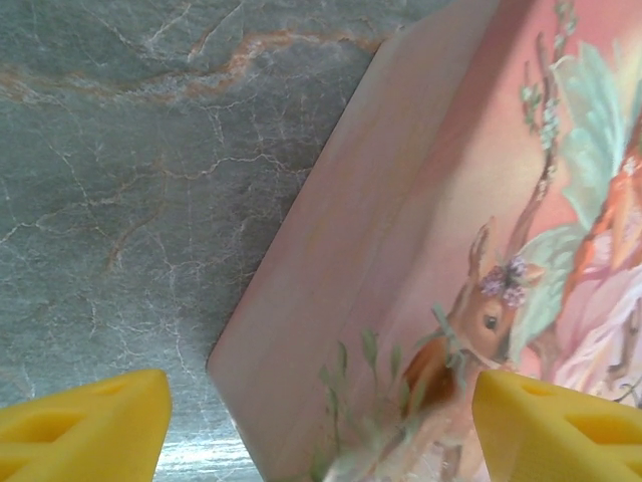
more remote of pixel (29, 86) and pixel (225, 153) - pixel (225, 153)
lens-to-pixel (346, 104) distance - 17.0 cm
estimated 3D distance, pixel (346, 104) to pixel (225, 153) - 5.8 cm
